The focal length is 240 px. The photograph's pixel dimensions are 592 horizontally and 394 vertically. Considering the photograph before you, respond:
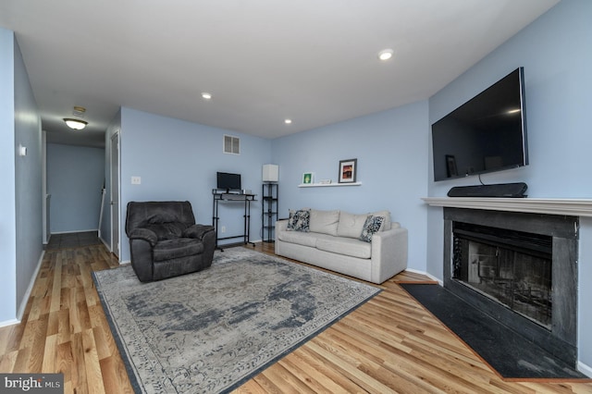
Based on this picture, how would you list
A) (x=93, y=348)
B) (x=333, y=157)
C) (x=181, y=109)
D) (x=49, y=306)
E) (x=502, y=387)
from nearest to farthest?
(x=502, y=387) → (x=93, y=348) → (x=49, y=306) → (x=181, y=109) → (x=333, y=157)

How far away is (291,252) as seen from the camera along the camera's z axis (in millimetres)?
3959

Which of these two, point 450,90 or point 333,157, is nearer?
point 450,90

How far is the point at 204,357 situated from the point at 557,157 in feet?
9.19

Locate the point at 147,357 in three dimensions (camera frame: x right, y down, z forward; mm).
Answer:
(-962, 1040, 1527)

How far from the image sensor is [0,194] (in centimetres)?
188

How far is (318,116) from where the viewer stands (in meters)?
4.05

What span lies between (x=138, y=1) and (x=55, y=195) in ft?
23.0

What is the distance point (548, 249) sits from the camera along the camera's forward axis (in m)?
1.71

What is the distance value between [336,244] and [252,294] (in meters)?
1.35

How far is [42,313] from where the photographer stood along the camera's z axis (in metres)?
2.07

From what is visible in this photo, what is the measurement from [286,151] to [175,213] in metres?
2.72

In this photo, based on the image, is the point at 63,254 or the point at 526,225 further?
the point at 63,254

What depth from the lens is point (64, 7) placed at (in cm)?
170

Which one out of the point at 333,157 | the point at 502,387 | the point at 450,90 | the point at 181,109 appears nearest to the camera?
the point at 502,387

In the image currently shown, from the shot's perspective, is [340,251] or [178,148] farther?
[178,148]

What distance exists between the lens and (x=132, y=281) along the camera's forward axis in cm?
285

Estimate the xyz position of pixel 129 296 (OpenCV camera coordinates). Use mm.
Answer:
(-1729, 1030, 2439)

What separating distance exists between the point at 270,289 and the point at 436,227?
2244 mm

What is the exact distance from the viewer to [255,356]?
1.56m

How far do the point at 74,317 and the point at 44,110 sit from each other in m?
3.71

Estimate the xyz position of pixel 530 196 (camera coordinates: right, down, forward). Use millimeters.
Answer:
(1864, -4, 1873)

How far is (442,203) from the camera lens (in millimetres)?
2656
